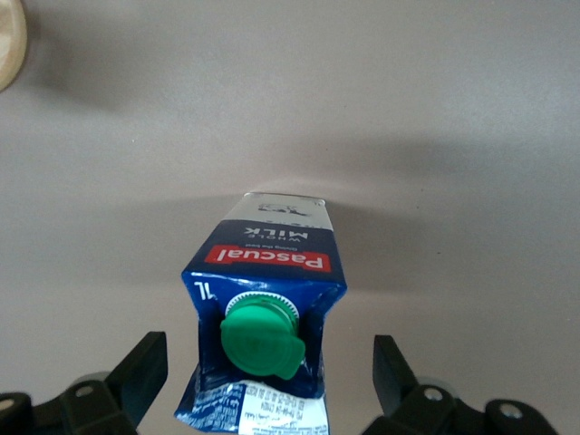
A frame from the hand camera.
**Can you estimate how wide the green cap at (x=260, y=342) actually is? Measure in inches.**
Roughly 1.3 in.

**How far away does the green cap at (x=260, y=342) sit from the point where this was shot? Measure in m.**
Depth: 0.140 m.

